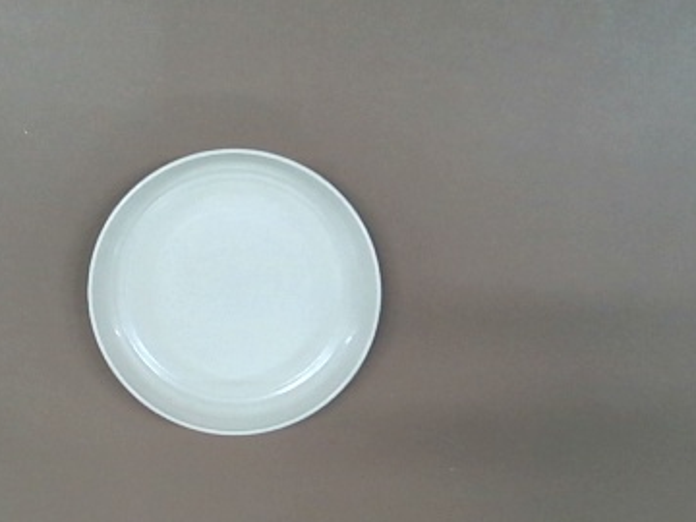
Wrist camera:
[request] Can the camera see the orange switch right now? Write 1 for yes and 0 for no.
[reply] 0
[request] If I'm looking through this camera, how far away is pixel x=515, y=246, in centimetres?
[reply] About 54.8 centimetres.
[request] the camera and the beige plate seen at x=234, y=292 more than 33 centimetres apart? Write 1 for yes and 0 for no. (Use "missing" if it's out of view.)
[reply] 1
